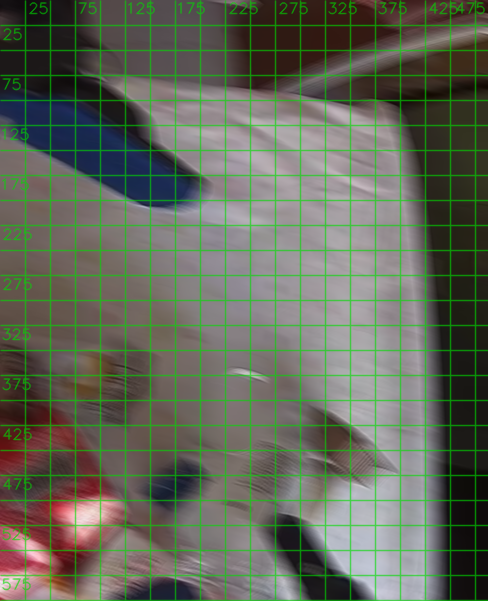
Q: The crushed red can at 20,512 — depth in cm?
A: approximately 16.8 centimeters
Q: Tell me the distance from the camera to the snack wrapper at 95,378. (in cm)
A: approximately 23.6 centimeters
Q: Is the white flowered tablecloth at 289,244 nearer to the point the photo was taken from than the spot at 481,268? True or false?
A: true
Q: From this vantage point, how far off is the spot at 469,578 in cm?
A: approximately 92.3 centimeters
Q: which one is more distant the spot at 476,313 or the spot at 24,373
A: the spot at 476,313
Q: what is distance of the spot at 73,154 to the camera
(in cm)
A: approximately 9.2 centimeters
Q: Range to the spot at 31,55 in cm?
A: approximately 6.1 centimeters
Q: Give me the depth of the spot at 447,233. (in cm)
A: approximately 149.4 centimeters
